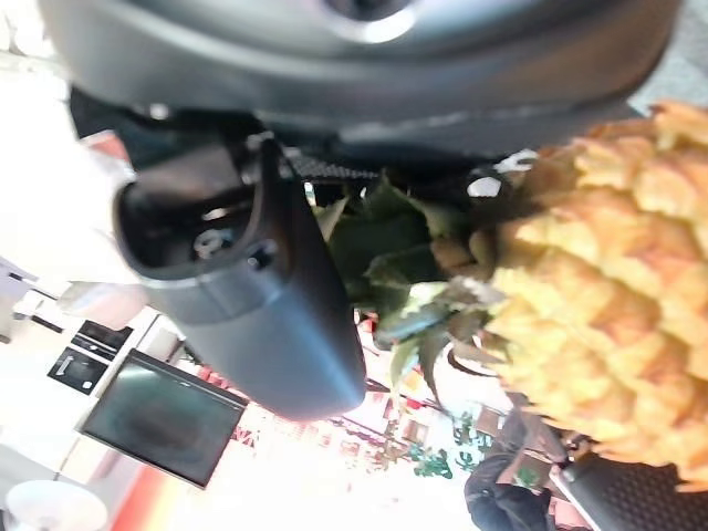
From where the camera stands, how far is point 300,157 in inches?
2.58

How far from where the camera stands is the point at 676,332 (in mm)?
83

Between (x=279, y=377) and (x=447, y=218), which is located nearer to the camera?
(x=279, y=377)

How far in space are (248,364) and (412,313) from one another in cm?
5.4

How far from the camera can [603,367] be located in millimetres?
90

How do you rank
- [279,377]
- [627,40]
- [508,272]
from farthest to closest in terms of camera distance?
[508,272] → [279,377] → [627,40]

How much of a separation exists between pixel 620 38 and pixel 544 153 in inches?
2.35

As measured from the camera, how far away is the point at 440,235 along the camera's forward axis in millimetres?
96

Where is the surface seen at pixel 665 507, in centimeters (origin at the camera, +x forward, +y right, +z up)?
(12.2, 12.0, -8.8)

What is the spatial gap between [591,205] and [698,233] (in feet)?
0.08

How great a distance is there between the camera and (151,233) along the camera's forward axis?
0.184 ft

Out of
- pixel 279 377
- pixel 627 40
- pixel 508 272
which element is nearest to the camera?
pixel 627 40

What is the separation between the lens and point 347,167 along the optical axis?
0.231 feet

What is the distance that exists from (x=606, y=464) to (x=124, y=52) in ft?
0.63

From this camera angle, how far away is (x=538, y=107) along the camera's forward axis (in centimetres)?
5.2

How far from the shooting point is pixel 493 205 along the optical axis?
101 mm

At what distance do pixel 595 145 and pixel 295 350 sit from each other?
9.8 centimetres

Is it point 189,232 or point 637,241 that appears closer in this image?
point 189,232

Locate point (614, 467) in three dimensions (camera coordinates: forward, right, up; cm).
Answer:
(13.3, 10.6, -7.7)

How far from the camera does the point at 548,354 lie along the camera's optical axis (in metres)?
0.10

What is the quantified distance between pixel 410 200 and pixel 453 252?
2.1 centimetres

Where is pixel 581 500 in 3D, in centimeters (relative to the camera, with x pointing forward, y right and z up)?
(13.5, 9.5, -9.2)

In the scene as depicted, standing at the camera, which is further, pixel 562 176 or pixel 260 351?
pixel 562 176
